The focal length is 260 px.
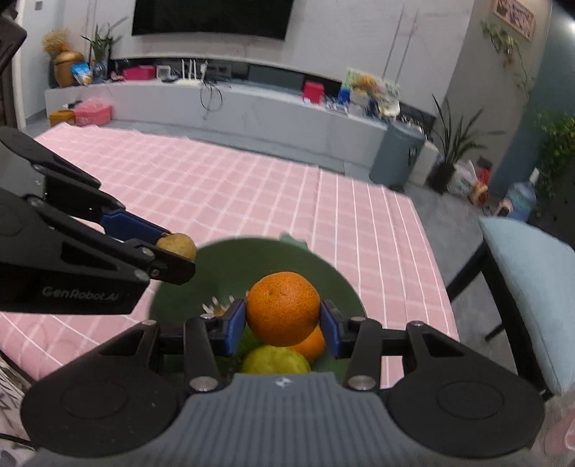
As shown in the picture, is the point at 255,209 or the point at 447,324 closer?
the point at 447,324

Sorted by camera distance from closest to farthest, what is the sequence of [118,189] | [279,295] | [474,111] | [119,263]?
[119,263], [279,295], [118,189], [474,111]

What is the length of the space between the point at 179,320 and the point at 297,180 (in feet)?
1.331

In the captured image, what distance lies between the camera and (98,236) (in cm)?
9.4

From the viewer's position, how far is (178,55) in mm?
1582

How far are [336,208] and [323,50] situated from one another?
156.0 centimetres

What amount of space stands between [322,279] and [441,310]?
0.235m

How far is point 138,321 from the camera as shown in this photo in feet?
0.880

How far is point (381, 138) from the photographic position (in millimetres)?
1558

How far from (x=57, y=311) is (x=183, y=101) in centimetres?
190.1

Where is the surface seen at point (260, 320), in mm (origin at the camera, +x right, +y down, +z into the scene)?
(-12, 42, 138)

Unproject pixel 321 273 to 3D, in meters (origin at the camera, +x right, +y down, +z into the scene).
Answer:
(0.041, 0.035, 0.285)

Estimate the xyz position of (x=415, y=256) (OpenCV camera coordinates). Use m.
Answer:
(0.242, 0.029, 0.455)

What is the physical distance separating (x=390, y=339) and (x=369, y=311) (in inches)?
10.78

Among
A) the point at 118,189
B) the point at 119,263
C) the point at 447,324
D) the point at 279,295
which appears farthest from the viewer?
the point at 118,189

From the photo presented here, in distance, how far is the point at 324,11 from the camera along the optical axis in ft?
4.175

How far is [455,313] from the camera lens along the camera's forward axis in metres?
0.902

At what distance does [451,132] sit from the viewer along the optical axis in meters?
1.623

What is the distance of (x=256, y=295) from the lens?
0.144m

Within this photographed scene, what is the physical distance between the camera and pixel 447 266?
45.16 inches

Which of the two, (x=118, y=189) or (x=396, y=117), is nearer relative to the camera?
(x=118, y=189)

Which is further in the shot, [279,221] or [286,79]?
[286,79]

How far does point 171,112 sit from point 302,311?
1.944 meters
